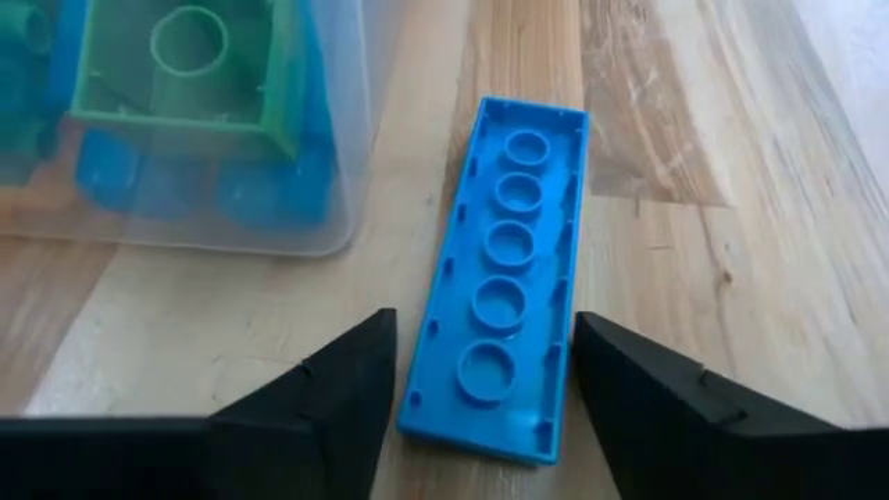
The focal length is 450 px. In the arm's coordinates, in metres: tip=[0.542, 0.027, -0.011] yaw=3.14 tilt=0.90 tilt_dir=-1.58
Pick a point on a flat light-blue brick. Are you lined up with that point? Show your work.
Flat light-blue brick: at (507, 264)
Where the gripper would land if lowered straight down: (488, 328)
Offset right in the image ≈ 0.004 m
Offset up in the image ≈ 0.009 m
Image right, in the arm's axes = (cos(yaw), sin(yaw)) = (cos(3.14), sin(3.14)) = (-1.000, 0.002)
Image up, in the arm's axes = (-sin(yaw), cos(yaw)) = (-0.002, -1.000)
Move = offset right * image right + offset up * image up = 0.004 * (-1.000, 0.002) + 0.009 * (-0.002, -1.000) = (-0.004, -0.009) m
Target = tip + move = (0.542, 0.027) + (-0.004, -0.009) = (0.538, 0.018) m
Distance to move = sqrt((-0.004)^2 + (-0.009)^2) = 0.010 m
Lined up (within 0.02 m)? 0.010 < 0.02, so yes
